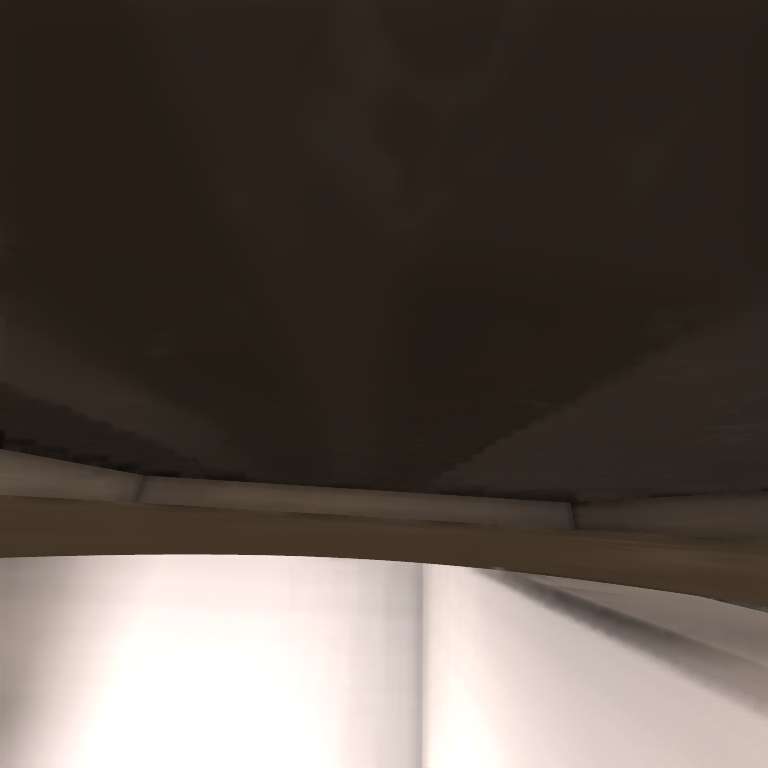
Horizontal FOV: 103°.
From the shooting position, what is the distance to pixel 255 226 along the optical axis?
0.377 feet

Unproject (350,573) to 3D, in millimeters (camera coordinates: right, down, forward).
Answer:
(-10, 59, 95)

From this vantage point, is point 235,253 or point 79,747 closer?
point 79,747

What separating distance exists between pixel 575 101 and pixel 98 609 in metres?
0.19

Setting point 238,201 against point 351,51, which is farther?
point 238,201

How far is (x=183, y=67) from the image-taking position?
0.244 feet

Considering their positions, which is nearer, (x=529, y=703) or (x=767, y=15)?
(x=529, y=703)

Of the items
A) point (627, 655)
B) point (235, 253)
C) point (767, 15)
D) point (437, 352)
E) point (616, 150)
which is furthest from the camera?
point (437, 352)

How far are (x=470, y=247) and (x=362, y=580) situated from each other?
0.12 meters

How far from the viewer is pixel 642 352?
0.18 meters

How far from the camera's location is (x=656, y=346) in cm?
17.4

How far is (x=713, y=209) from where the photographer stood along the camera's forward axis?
0.325 ft

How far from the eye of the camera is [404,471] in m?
0.69

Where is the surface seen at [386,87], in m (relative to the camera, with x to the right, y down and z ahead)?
(0.001, -0.074, 0.076)

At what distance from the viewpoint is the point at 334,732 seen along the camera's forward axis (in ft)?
0.26

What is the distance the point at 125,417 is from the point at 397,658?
0.45 meters

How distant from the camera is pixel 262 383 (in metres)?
0.26

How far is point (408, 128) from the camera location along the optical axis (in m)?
0.08

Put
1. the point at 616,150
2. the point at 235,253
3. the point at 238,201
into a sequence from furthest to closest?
the point at 235,253
the point at 238,201
the point at 616,150

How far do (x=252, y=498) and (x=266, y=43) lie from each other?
4.395 ft

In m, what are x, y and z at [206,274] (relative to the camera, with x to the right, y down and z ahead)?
(-0.082, -0.051, 0.140)

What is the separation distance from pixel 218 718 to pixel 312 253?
0.15 meters

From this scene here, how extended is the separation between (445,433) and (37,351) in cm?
37.3
